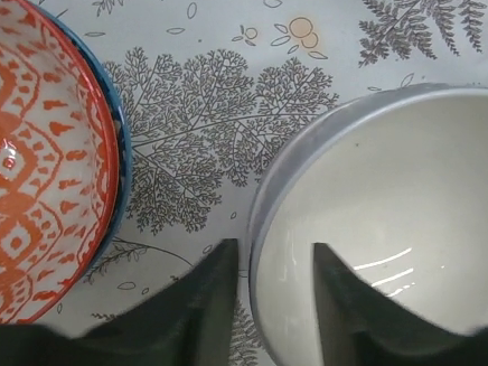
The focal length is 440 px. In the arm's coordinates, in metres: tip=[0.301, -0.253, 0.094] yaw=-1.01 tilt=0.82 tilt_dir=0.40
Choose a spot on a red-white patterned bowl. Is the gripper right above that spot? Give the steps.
Red-white patterned bowl: at (25, 157)
Going straight down, the gripper lands at: (266, 240)
Offset right in the image ≈ -0.091 m
Offset up in the image ≈ 0.032 m
Image right, in the arm's axes = (cos(yaw), sin(yaw)) = (cos(-1.01), sin(-1.01)) = (0.532, -0.847)
Image up, in the arm's axes = (-sin(yaw), cos(yaw)) = (0.847, 0.532)
Move = offset right × image right + offset up × image up = -0.091 × (0.532, -0.847) + 0.032 × (0.847, 0.532) = (-0.021, 0.094) m
New position = tip + move = (0.301, -0.253) + (-0.021, 0.094) = (0.280, -0.159) m
Length of the move = √((-0.021)² + 0.094²) = 0.096 m
Lined up (within 0.02 m)? 0.096 ≥ 0.02, so no
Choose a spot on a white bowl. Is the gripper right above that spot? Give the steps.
White bowl: at (458, 198)
Going straight down, the gripper lands at: (266, 240)
Offset right in the image ≈ 0.077 m
Offset up in the image ≈ 0.015 m
Image right, in the arm's axes = (cos(yaw), sin(yaw)) = (cos(-1.01), sin(-1.01)) = (0.532, -0.847)
Image up, in the arm's axes = (-sin(yaw), cos(yaw)) = (0.847, 0.532)
Move = offset right × image right + offset up × image up = 0.077 × (0.532, -0.847) + 0.015 × (0.847, 0.532) = (0.054, -0.057) m
New position = tip + move = (0.301, -0.253) + (0.054, -0.057) = (0.355, -0.310) m
Length of the move = √(0.054² + (-0.057)²) = 0.079 m
Lined up (within 0.02 m)? 0.079 ≥ 0.02, so no
